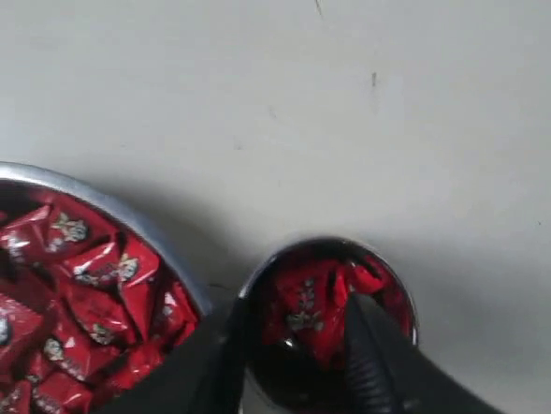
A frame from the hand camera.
Vertically, in the gripper's view, how far is the steel bowl seen at [21, 173] from the jaws' center line? I need it in mm.
Answer: up: 14 mm
which way to nudge the arm for the steel bowl seen at [21, 173], left or right
Answer: left
How far in the gripper's pointing direction does the steel bowl seen at [21, 173] lie beyond the fingertips? I need it in mm.
Answer: 94 mm
